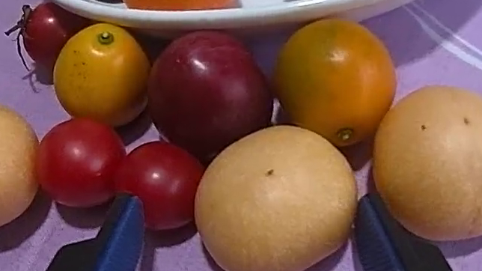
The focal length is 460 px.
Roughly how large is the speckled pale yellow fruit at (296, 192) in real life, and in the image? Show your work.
True span ≈ 4.3 cm
Endpoints: (202, 242), (348, 165)
Span in pixels = sqrt((348 - 202)^2 + (242 - 165)^2) = 165 px
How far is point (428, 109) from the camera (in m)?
0.116
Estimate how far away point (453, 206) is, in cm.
10.6
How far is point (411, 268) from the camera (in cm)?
7.9
